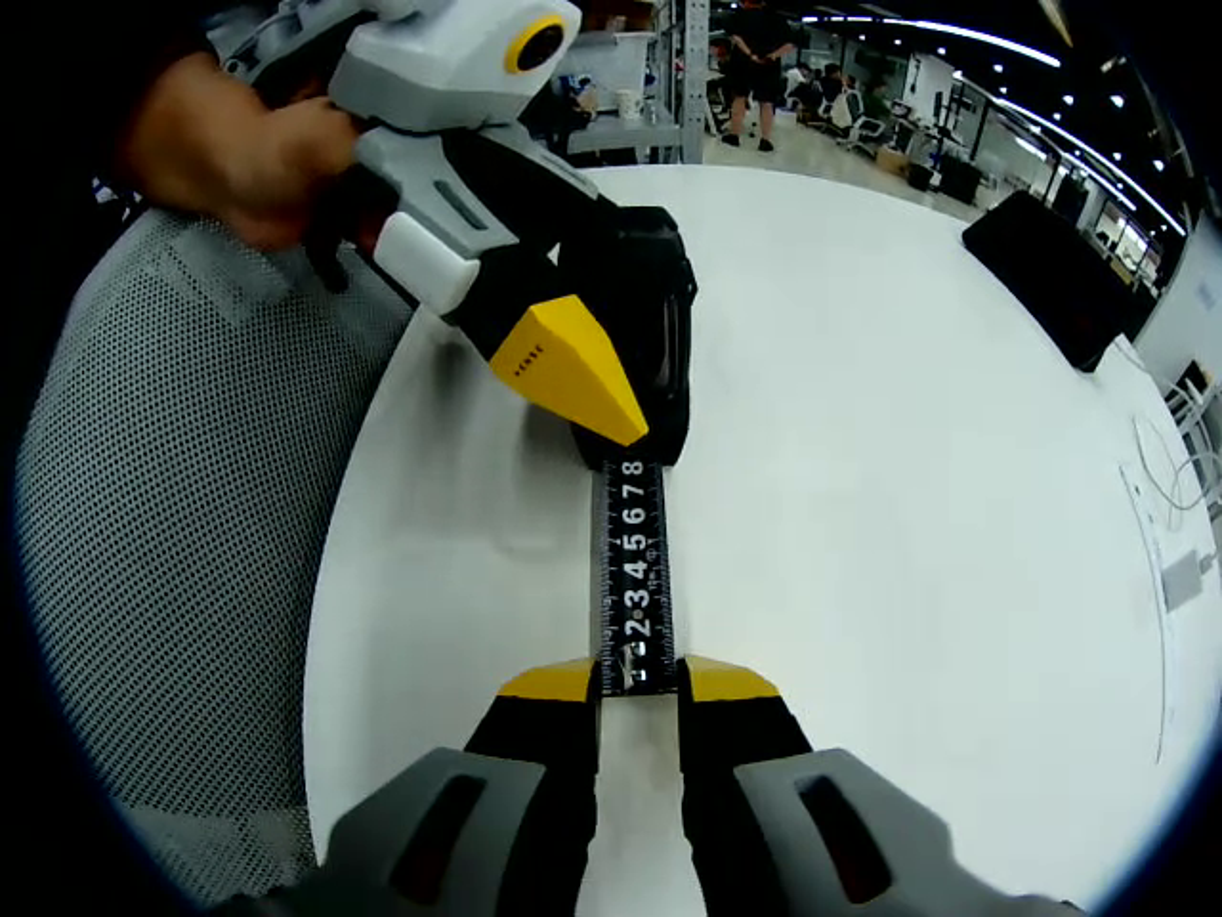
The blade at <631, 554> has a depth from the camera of 13.3 cm.
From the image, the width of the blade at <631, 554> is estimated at 2.2 cm.
